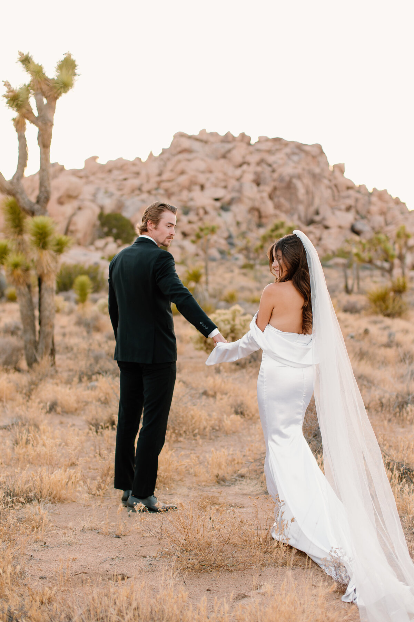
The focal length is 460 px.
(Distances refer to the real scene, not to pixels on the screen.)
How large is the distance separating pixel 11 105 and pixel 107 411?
6041mm

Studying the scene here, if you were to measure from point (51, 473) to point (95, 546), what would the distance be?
1403 mm

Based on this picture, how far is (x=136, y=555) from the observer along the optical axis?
9.27 ft

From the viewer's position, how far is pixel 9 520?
302 cm

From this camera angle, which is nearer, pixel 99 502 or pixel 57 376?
pixel 99 502

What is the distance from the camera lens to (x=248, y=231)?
6300 centimetres

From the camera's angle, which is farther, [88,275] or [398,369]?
[88,275]

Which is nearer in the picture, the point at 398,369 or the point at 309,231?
the point at 398,369

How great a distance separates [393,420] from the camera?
559 cm

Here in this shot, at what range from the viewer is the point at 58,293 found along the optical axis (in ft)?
77.8

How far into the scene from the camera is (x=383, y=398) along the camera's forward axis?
6.30 m

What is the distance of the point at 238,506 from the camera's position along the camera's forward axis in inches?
145

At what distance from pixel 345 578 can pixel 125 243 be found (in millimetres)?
49231

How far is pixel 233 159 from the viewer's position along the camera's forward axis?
7281 centimetres

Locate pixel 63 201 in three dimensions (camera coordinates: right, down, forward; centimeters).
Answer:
(-1496, -1146, 4772)

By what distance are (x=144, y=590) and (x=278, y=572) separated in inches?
30.9

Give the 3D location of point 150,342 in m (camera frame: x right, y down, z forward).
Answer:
(-0.41, 0.23, 3.34)

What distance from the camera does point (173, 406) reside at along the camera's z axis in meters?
5.65

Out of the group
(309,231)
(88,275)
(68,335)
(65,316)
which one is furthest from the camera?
(309,231)

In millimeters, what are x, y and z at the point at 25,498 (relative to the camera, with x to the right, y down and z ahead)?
(-1460, 1504, 3672)

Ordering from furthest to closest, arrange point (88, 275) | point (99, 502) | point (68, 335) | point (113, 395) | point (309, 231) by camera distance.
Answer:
1. point (309, 231)
2. point (88, 275)
3. point (68, 335)
4. point (113, 395)
5. point (99, 502)

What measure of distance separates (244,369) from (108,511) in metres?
5.67

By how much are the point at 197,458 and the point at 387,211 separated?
7877 cm
